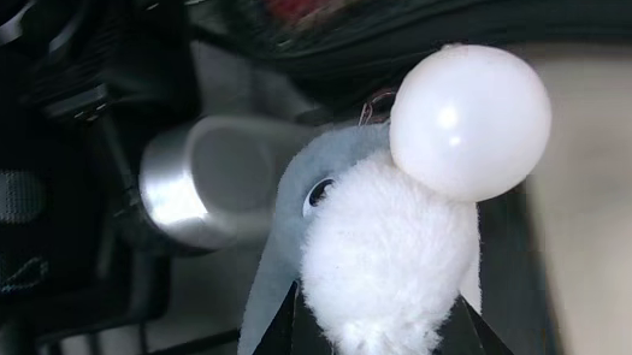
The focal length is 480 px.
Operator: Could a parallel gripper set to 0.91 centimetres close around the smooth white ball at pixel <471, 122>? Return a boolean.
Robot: False
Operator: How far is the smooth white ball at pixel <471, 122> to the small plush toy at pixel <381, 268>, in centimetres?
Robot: 2.3 centimetres.
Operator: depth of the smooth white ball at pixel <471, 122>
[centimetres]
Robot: 6.2 centimetres.
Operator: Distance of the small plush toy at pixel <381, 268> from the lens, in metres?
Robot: 0.067 metres.
